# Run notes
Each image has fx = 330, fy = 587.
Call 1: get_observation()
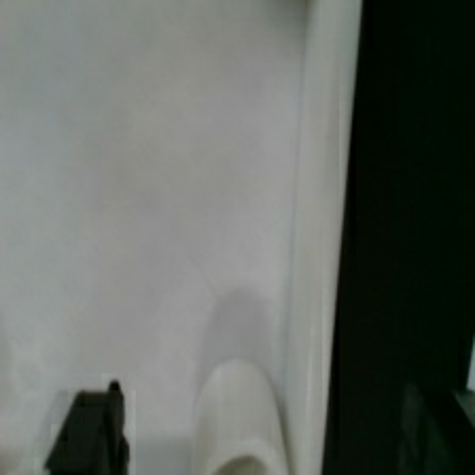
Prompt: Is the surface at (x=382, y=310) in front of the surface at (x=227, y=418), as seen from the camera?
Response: No

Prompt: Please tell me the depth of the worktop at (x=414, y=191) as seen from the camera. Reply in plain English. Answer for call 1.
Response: The distance from the camera to the worktop at (x=414, y=191) is 12.6 cm.

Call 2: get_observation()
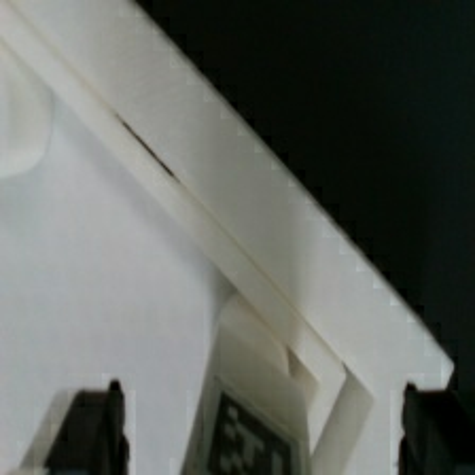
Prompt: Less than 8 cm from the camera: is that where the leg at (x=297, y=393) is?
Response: No

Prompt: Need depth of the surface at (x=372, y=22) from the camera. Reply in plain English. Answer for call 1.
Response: The photo places the surface at (x=372, y=22) at a depth of 11.3 cm.

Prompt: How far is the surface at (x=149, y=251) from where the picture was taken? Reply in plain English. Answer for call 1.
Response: The distance between the lens and the surface at (x=149, y=251) is 11.7 cm.

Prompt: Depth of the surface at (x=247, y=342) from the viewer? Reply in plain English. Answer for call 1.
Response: In camera coordinates, the surface at (x=247, y=342) has a depth of 12.7 cm.

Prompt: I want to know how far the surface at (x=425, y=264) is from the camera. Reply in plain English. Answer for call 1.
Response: The surface at (x=425, y=264) appears at a camera distance of 13.2 cm.

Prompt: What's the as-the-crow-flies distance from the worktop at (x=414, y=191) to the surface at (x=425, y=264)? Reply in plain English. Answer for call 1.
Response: The 3D distance between the worktop at (x=414, y=191) and the surface at (x=425, y=264) comes to 1.8 cm.

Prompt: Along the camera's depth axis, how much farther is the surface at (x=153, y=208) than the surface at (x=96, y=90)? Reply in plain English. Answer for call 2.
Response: The surface at (x=153, y=208) is farther from the camera than the surface at (x=96, y=90) by 2.9 cm.

